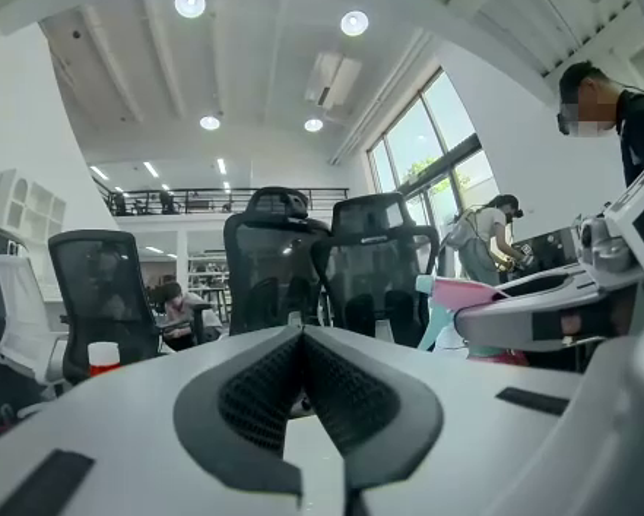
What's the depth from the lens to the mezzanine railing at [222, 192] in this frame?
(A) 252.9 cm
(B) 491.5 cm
(B) 491.5 cm
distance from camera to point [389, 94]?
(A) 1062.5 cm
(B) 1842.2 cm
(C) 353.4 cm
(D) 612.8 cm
(C) 353.4 cm
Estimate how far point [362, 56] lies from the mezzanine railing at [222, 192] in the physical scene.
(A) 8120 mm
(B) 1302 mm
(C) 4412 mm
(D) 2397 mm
(C) 4412 mm
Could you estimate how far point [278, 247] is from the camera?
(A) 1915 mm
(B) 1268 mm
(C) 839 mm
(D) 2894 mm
(C) 839 mm
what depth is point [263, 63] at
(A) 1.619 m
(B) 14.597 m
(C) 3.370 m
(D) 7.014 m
(C) 3.370 m
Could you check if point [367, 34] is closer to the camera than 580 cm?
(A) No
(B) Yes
(B) Yes
